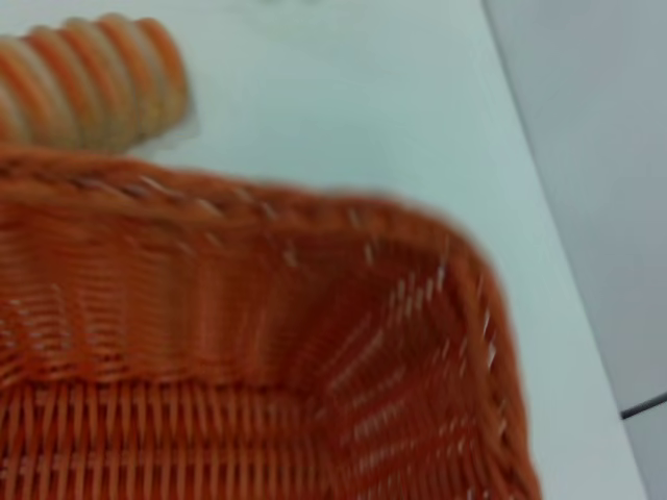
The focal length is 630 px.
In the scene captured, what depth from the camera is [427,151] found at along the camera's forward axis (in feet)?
1.249

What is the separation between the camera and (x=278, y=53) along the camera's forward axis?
0.373m

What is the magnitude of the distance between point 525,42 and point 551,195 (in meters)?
0.112

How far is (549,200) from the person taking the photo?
38.9 centimetres

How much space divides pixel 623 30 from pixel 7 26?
332 mm

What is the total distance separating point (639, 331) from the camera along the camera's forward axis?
32.4 cm

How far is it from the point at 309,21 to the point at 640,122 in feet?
0.658

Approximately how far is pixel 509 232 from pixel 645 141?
0.281 feet

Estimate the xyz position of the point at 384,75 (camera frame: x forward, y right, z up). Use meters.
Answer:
(0.396, 0.027, 0.110)

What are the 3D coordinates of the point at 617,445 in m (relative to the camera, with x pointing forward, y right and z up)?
(0.327, 0.142, -0.100)

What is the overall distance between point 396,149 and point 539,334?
0.437ft

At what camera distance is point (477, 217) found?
14.58 inches

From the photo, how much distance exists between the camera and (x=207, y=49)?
359 mm

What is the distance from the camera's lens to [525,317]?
348mm

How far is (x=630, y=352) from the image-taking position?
0.329m

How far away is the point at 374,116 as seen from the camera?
1.244ft

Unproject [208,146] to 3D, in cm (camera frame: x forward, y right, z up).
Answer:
(33.9, -7.1, 5.6)

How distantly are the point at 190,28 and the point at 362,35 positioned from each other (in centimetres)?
10.8
